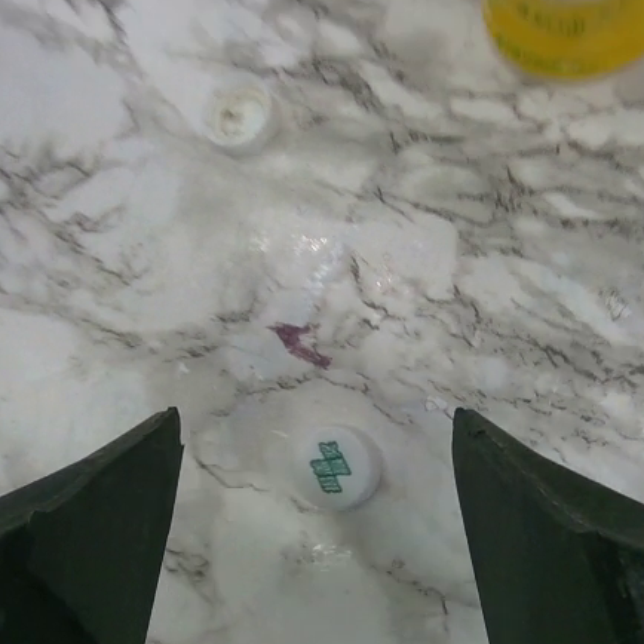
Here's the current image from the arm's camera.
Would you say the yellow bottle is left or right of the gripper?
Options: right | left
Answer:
right
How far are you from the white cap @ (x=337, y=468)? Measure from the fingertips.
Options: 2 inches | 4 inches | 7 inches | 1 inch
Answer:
2 inches
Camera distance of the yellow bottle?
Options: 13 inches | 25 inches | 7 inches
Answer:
7 inches
